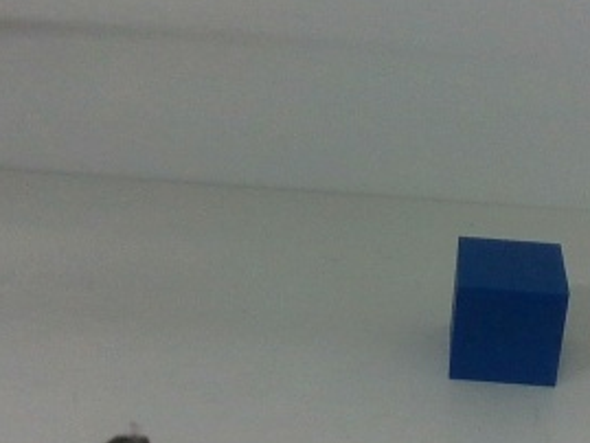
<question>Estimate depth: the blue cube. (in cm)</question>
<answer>44.1 centimeters.</answer>
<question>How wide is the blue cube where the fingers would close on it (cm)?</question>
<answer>5.1 centimeters.</answer>
